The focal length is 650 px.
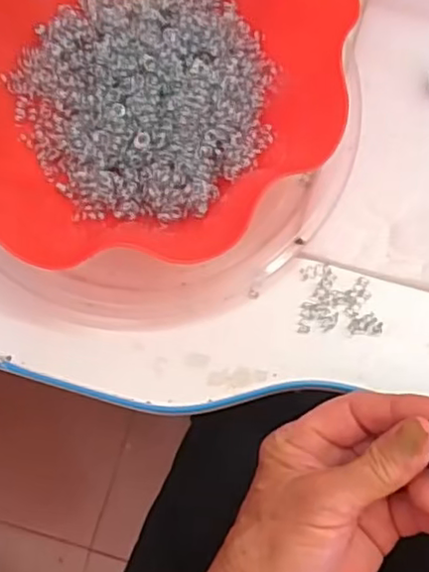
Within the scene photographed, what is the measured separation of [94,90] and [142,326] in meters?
0.13

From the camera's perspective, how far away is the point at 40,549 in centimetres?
96.2

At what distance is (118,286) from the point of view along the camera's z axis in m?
0.37

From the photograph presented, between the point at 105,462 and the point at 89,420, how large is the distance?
68 millimetres

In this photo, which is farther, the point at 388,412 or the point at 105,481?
the point at 105,481

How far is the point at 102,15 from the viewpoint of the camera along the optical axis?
38.8 cm

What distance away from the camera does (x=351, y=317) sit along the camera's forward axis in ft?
1.17

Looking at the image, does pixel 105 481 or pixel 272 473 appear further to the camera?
pixel 105 481

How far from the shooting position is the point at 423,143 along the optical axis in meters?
0.37

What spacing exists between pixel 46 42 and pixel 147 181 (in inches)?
4.24

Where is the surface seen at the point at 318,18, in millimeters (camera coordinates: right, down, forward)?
(53, -135, 351)

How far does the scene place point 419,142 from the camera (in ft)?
1.22

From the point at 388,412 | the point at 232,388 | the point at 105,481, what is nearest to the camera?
the point at 388,412

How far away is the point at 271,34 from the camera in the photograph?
1.255 ft

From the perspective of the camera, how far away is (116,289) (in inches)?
14.65

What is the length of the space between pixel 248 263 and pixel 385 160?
0.10 m

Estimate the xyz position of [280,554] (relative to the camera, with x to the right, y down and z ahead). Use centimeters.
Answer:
(2.8, 11.5, 26.7)

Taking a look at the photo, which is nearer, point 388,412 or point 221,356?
point 388,412

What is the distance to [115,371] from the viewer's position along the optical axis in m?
0.36

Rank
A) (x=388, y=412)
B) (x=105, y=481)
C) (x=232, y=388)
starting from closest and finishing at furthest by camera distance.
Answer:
(x=388, y=412), (x=232, y=388), (x=105, y=481)

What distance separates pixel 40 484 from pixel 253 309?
2.434 feet

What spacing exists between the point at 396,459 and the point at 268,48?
0.24m

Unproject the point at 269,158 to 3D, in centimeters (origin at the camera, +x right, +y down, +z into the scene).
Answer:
(3.0, -6.7, 35.7)
